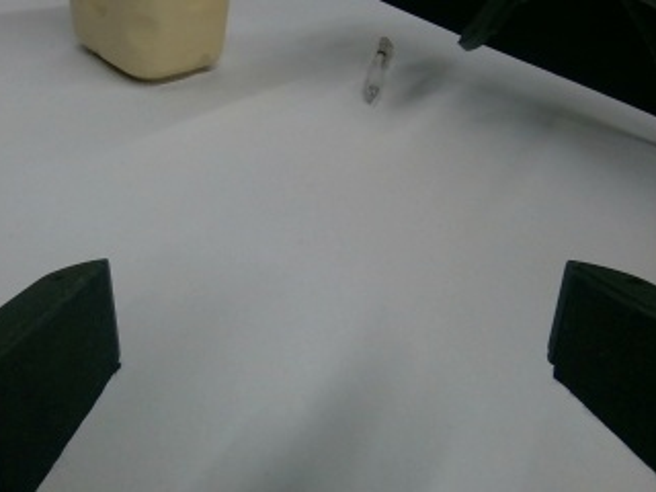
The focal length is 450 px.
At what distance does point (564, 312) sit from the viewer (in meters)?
0.087

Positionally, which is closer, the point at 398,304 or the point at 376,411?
the point at 376,411

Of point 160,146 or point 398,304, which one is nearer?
point 398,304

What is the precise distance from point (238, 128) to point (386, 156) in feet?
0.321

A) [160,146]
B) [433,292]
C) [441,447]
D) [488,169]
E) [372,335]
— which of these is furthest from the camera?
[488,169]

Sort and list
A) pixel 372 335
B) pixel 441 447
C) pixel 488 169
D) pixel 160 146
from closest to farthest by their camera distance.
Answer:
pixel 441 447, pixel 372 335, pixel 160 146, pixel 488 169

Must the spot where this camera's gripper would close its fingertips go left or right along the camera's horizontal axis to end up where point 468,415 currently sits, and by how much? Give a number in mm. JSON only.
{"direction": "right", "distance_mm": 52}

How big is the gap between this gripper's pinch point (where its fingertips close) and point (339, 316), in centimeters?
8.0

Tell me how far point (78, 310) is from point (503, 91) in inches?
18.22

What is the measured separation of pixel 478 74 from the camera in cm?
46.8

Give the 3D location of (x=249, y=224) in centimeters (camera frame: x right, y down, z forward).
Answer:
(-3.9, -1.0, 21.5)

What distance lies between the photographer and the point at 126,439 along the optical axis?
13.1 cm

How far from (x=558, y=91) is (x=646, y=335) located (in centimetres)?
50.5

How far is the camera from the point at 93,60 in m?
0.285

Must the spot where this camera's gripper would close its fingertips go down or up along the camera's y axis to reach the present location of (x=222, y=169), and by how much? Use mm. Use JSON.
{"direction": "up", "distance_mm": 49}

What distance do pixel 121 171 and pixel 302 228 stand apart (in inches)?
3.77

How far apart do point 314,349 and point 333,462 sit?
4.2 cm

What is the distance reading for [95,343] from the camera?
76 mm

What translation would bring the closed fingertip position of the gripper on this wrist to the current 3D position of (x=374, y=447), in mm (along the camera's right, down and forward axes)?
(14, 62, 40)

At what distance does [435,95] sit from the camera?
0.397m

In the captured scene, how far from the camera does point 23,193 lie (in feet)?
0.616

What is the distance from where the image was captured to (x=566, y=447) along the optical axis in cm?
17.5

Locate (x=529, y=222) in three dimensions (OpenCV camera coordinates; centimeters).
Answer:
(12.4, -1.5, 28.6)

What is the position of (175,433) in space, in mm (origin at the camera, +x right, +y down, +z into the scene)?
(-48, 59, 136)

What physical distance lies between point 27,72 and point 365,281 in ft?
0.789

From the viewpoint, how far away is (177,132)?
253mm

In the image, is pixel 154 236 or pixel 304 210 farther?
pixel 304 210
